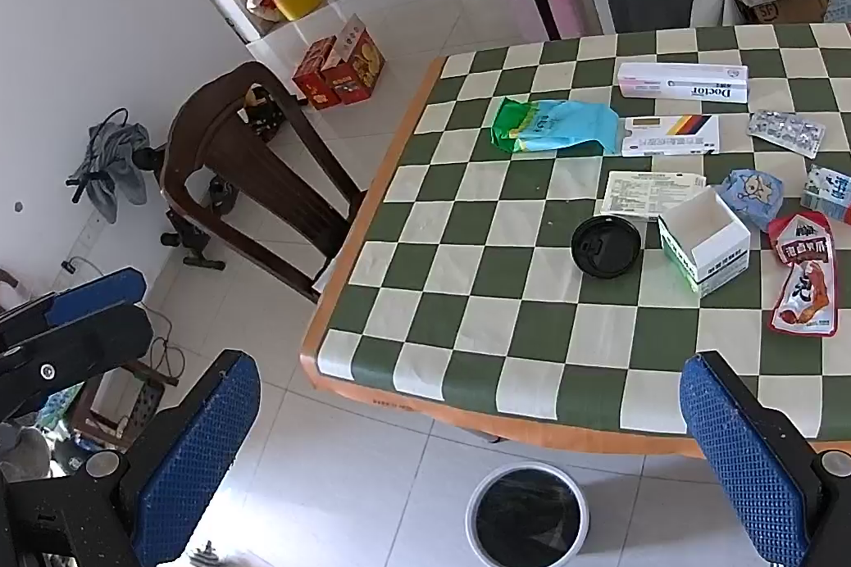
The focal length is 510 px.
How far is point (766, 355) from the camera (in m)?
0.469
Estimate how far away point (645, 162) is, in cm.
69.2
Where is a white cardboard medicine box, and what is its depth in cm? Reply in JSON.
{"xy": [703, 239], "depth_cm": 50.7}
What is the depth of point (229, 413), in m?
0.099
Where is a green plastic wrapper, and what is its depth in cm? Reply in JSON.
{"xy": [525, 124], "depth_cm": 78.6}
